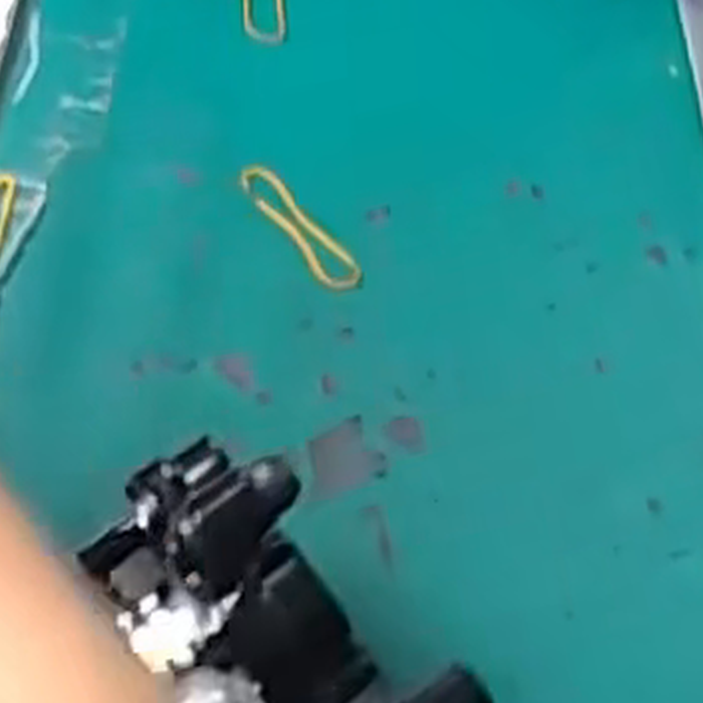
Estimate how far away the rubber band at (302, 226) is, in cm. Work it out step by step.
Opposite edges: (245, 167), (353, 289)
Real size ≈ 5.6 cm
Size in pixels = sqrt((353 - 245)^2 + (289 - 167)^2) = 163 px
Focal length ≈ 1450 px
Depth = focal length * real size / size in pixels = 1450 * 5.6 / 163 = 49.8 cm
